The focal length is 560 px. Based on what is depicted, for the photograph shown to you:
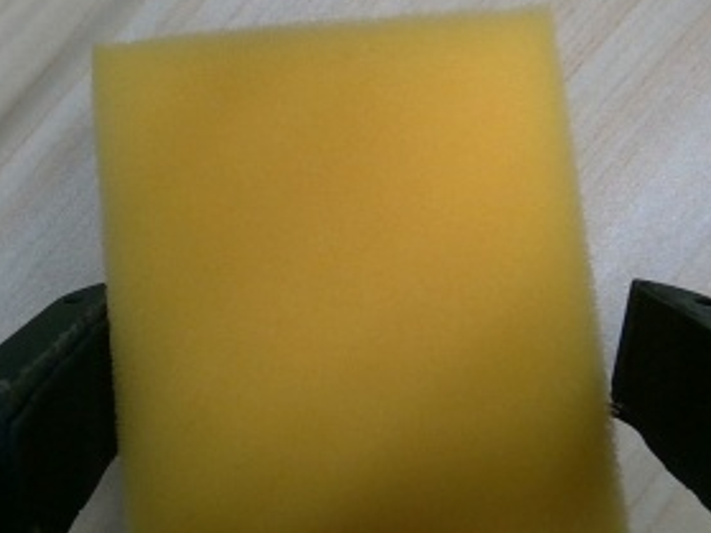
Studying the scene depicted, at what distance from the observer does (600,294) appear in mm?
114

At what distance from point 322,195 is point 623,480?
0.09 metres

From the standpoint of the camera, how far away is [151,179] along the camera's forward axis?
7.8 centimetres

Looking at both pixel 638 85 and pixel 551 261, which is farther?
pixel 638 85

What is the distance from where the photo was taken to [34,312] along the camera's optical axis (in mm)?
103

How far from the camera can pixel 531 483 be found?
8.1cm

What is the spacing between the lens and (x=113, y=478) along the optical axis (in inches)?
3.68

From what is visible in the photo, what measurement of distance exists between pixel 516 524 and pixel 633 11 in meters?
0.10

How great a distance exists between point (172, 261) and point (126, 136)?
21 mm

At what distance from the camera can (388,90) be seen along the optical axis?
0.08m

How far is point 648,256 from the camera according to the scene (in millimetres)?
116

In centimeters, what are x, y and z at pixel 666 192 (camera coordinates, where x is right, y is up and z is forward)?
(6.4, 1.5, 11.7)

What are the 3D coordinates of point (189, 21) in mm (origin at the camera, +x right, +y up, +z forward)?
(-33, 49, 109)

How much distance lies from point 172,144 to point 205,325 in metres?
0.03

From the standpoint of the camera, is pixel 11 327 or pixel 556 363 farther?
pixel 11 327

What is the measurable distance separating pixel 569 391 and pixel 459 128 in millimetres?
42

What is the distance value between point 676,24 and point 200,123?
0.10 m

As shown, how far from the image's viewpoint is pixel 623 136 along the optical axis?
0.383 feet

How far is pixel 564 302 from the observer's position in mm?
83

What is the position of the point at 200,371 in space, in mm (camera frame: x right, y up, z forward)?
(-19, -13, 68)
